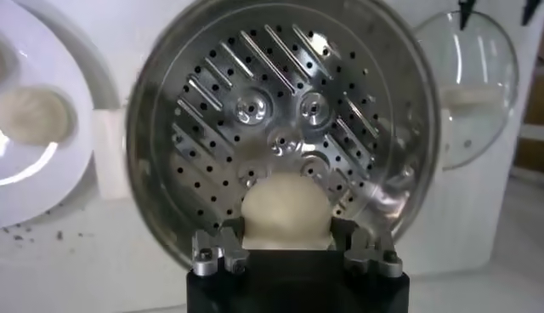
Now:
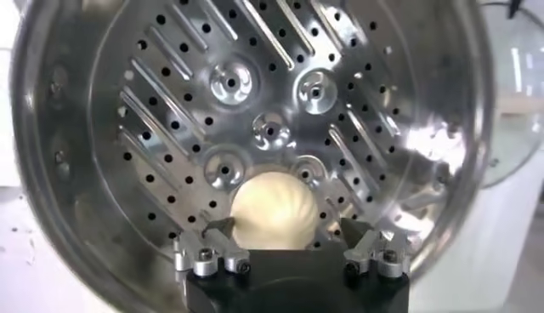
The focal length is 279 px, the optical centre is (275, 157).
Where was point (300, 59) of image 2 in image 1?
[300, 86]
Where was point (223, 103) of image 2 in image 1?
[246, 124]
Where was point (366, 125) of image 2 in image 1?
[354, 129]
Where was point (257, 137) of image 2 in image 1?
[273, 146]
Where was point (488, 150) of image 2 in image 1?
[440, 144]
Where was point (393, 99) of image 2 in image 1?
[373, 107]
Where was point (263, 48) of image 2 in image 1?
[273, 81]
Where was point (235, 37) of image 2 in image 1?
[252, 76]
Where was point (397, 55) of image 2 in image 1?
[373, 75]
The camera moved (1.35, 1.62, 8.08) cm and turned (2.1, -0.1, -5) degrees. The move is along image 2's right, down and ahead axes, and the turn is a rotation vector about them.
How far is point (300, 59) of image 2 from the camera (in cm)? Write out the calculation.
Match in image 1: (300, 86)
Lens distortion: small
Without the rotation = (300, 86) rotated by (-2.1, 0.1, 5) degrees = (306, 99)
Shift in y = 99 − 59 = 40 px
Pixels from centre = 99 − 157 = -58 px
Depth = (focal length × move down − pixels from centre × move ahead) / shift = (279 × 1.62 − (-58) × 8.08) / 40 = (451.98 − (-468.64)) / 40 = 920.62 / 40 = 23.0 cm
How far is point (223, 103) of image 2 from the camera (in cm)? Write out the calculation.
Match in image 1: (246, 124)
Lens distortion: small
Without the rotation = (246, 124) rotated by (-2.1, 0.1, 5) degrees = (249, 132)
Shift in y = 132 − 103 = 29 px
Pixels from centre = 132 − 157 = -25 px
Depth = (focal length × move down − pixels from centre × move ahead) / shift = (279 × 1.62 − (-25) × 8.08) / 29 = (451.98 − (-202)) / 29 = 653.98 / 29 = 22.6 cm
